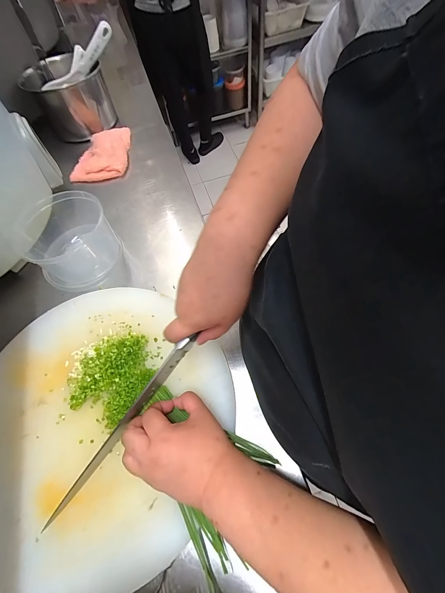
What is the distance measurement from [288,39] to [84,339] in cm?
231.1

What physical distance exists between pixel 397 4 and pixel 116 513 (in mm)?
486

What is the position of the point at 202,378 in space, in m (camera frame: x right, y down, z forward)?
(-0.027, 0.112, 0.366)

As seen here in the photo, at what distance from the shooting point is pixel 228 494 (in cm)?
24.9

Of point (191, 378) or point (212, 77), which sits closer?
point (191, 378)

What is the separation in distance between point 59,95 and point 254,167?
605mm

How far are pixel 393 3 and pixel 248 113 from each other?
2271 millimetres

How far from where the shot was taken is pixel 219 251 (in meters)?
0.245

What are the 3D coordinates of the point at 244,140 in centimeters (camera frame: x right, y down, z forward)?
(17.7, -123.6, 211.5)

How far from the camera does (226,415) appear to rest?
0.343 m

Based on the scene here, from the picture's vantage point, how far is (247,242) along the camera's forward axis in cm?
24.6

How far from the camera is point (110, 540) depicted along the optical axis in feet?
0.960

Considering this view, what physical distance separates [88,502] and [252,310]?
29.2cm

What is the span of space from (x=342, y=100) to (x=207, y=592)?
0.467m

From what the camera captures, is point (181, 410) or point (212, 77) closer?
point (181, 410)

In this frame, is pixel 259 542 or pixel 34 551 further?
pixel 34 551

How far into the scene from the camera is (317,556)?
0.212m

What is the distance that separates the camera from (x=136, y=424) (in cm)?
30.3

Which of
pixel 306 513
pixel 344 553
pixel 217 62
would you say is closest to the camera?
pixel 344 553

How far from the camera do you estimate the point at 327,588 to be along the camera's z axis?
200 mm

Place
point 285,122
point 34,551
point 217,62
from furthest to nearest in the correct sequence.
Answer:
1. point 217,62
2. point 34,551
3. point 285,122

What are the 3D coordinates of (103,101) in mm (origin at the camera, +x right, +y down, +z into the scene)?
(-301, -493, 674)

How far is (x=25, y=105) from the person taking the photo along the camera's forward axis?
1.959ft
